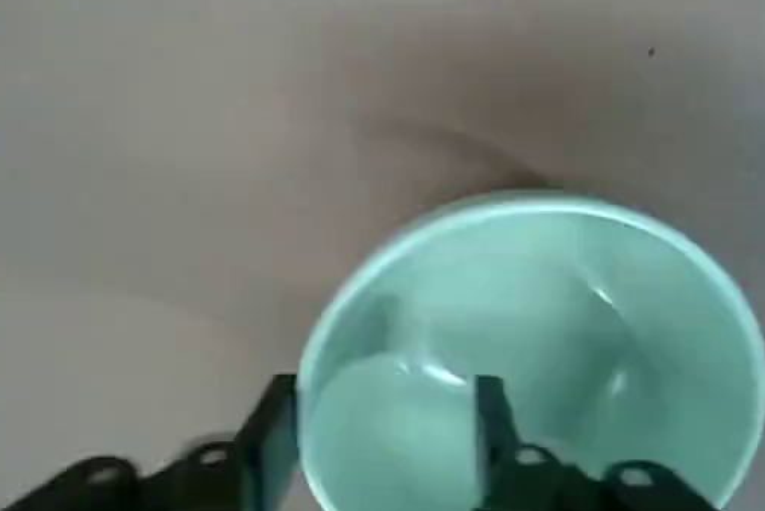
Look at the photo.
Is the small green bowl at (570, 328) sitting left or right of the fingertips?
Right
Teleop check — nudging the hand 1 centimeter forward, would it still be short of the small green bowl at (570, 328)? (yes/no)
Yes
